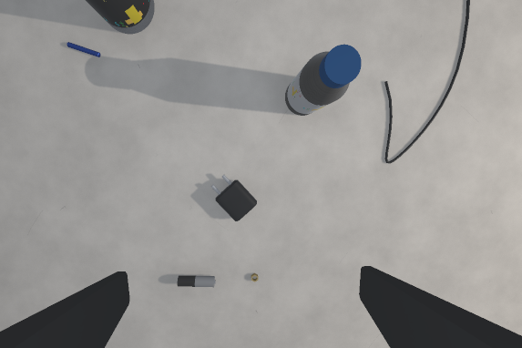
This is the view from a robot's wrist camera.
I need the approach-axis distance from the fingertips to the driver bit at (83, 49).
0.225 metres.

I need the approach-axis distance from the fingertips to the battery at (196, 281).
0.217 metres.

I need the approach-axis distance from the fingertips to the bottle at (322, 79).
0.133 metres.

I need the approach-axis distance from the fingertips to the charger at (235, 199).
0.214 metres.

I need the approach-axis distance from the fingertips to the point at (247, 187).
0.234 metres.

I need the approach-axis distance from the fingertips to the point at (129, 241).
0.228 metres.

